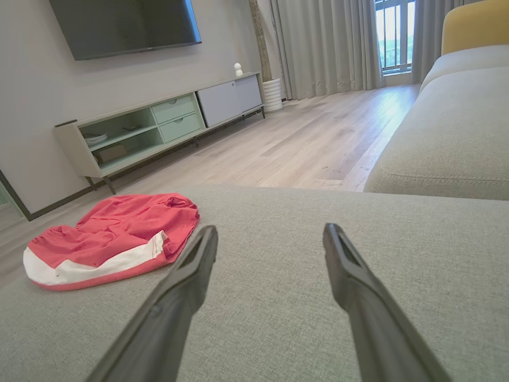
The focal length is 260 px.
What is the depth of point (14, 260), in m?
1.316
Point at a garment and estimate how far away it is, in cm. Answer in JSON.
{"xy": [128, 237], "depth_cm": 35.1}
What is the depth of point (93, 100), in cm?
192.5
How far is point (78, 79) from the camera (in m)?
1.830
